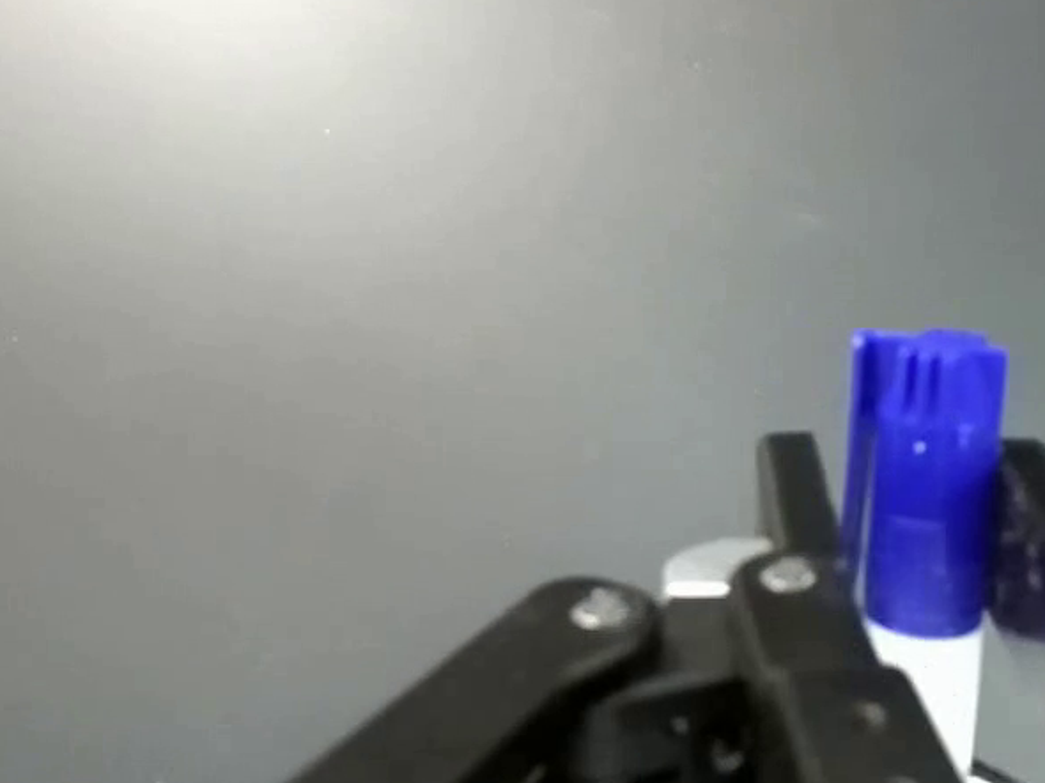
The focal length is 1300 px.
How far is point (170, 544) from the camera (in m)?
0.318
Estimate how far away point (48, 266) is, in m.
0.339
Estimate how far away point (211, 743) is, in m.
0.305
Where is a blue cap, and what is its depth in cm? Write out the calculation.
Location: (925, 376)
Endpoints: (912, 634), (931, 332)
Apparent size = sqrt((931 - 912)**2 + (634 - 332)**2) = 303 px
Real size ~ 3.8 cm
Distance from the camera = focal length * real size / apparent size = 1300 * 3.8 / 303 = 16.3 cm
